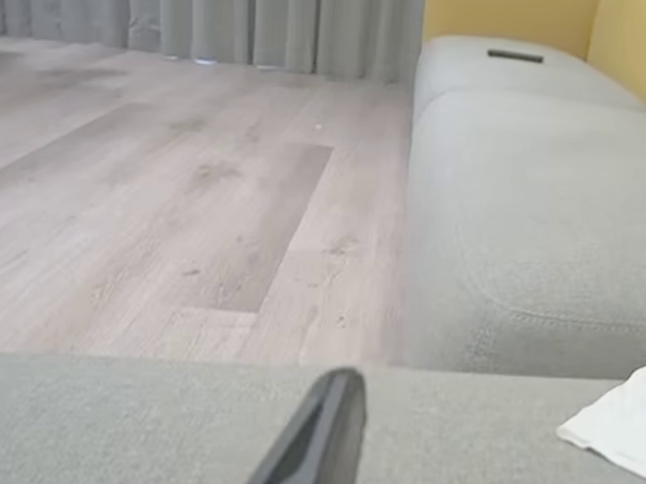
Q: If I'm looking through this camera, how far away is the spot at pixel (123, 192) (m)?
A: 1.885 meters
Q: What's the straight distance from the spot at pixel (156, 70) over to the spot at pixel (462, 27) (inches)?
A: 51.8 inches
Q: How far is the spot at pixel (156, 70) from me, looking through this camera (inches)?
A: 133.8 inches
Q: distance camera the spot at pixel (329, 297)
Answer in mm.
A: 1388 millimeters
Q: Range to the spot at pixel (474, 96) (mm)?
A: 1456 millimeters
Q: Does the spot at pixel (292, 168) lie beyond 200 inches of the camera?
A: No
